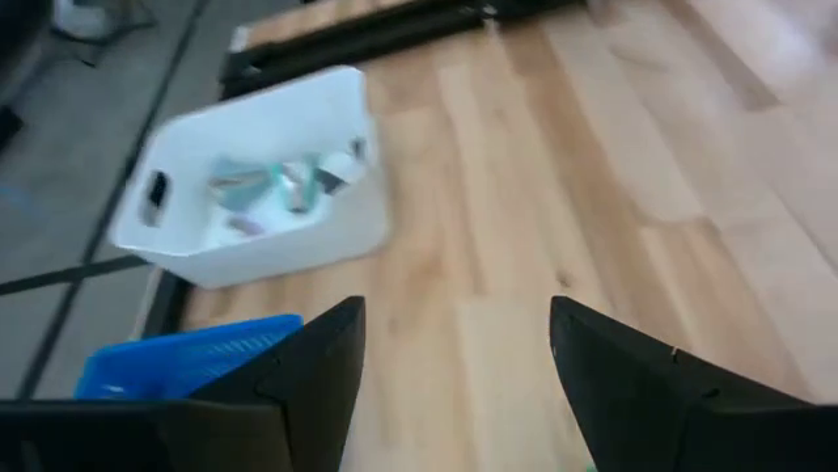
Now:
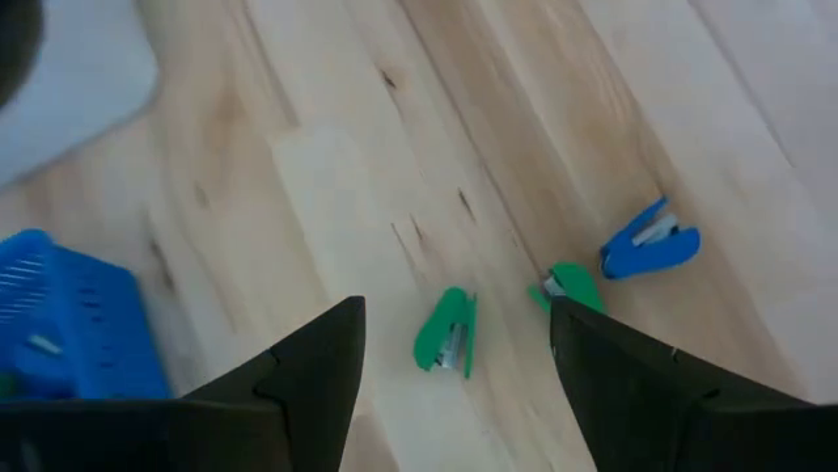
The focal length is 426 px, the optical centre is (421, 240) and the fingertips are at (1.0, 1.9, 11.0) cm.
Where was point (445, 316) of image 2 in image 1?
out of view
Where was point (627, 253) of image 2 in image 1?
out of view
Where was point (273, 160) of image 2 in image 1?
[456, 316]
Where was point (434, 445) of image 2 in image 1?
out of view
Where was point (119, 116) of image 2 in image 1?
[354, 253]
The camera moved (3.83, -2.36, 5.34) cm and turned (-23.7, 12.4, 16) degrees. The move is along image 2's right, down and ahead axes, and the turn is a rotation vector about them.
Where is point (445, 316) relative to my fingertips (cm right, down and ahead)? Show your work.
Same point in image 1: out of view, so can't triangulate
Estimated depth ≈ 18.8 cm
Right of the camera = (x − centre x) × depth ÷ focal length = (445 − 421) × 18.8 ÷ 426 = 1.1 cm
Down from the camera = (y − centre y) × depth ÷ focal length = (316 − 240) × 18.8 ÷ 426 = 3.4 cm
Offset = (right, down, depth) − fingertips = (1.1, 3.4, 18.8) − (1.0, 1.9, 11.0) = (0.1, 1.5, 7.8) cm
Between the fingers? no
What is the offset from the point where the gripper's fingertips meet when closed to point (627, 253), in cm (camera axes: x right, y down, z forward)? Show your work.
Same point in image 1: out of view, so can't triangulate
Estimated depth ≈ 17.9 cm
Right of the camera = (x − centre x) × depth ÷ focal length = (627 − 421) × 17.9 ÷ 426 = 8.7 cm
Down from the camera = (y − centre y) × depth ÷ focal length = (253 − 240) × 17.9 ÷ 426 = 0.5 cm
Offset = (right, down, depth) − fingertips = (8.7, 0.5, 17.9) − (1.0, 1.9, 11.0) = (7.7, -1.4, 6.9) cm
Between the fingers? no
